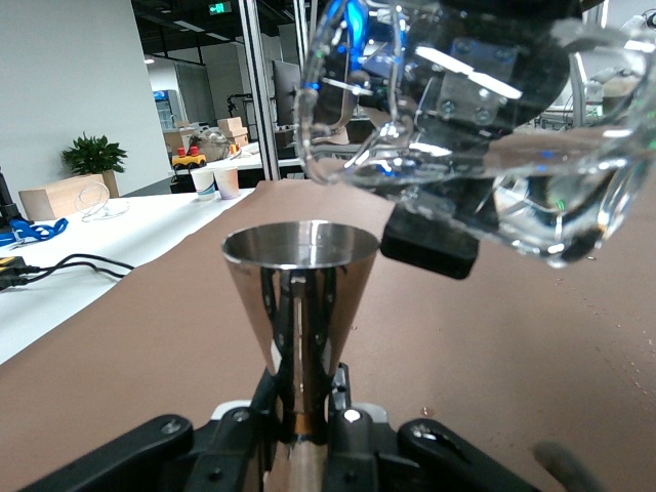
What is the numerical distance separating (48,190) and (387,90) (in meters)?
1.299

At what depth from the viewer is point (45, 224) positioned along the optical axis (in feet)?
3.295

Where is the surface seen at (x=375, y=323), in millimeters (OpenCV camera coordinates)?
(47, 78, 424)

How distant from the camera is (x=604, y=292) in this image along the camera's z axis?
435 millimetres

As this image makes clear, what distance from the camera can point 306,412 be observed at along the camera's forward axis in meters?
0.124

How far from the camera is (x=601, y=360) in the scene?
332 millimetres

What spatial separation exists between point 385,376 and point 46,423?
28.6 centimetres

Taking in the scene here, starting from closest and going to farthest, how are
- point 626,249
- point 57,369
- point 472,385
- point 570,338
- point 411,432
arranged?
1. point 411,432
2. point 472,385
3. point 570,338
4. point 57,369
5. point 626,249

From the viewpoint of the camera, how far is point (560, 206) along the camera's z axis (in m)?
0.130

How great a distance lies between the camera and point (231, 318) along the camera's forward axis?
1.528ft

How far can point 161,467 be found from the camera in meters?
0.104

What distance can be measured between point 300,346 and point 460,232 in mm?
83

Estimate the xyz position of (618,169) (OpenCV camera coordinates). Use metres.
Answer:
(0.087, -0.025, 0.120)

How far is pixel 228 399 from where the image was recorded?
0.334 m

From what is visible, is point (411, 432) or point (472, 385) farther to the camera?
point (472, 385)

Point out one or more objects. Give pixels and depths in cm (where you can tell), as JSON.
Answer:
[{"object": "clear glass beaker", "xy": [461, 154]}, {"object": "steel cone-shaped cup", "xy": [301, 297], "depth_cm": 9.7}]

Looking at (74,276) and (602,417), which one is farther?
(74,276)

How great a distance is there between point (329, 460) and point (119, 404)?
1.052ft
